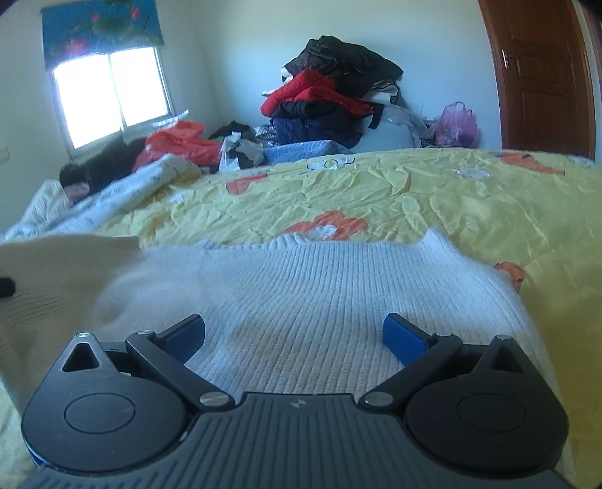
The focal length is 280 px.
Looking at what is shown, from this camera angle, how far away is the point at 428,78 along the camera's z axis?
1.645 metres

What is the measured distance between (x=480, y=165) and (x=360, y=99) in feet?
4.758

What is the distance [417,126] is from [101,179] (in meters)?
1.772

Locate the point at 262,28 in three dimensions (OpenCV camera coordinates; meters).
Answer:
(-0.330, -2.027, 1.959)

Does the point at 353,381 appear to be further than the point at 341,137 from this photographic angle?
No

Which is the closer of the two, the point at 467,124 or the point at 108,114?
the point at 467,124

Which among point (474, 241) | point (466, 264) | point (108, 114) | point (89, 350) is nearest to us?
point (89, 350)

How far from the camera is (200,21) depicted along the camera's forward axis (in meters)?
2.134

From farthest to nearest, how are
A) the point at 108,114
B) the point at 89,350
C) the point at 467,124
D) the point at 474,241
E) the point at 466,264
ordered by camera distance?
the point at 108,114
the point at 467,124
the point at 474,241
the point at 466,264
the point at 89,350

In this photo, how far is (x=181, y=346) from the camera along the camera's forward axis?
0.326 ft

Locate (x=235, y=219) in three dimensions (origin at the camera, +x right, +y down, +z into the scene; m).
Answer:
(-0.092, -0.046, 0.406)

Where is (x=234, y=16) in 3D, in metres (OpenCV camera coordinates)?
(-0.616, -2.284, 1.973)

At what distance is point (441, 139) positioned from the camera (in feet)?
5.235

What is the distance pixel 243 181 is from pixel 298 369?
0.488 metres

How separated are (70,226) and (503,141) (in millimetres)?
2453

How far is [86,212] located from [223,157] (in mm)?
444

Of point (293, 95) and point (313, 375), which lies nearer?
point (313, 375)

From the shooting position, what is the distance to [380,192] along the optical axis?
368 millimetres

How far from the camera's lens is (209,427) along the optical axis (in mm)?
46

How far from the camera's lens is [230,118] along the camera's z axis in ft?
8.705

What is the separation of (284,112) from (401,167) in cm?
138.6

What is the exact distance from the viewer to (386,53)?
5.524 feet

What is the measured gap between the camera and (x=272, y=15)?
1845 mm
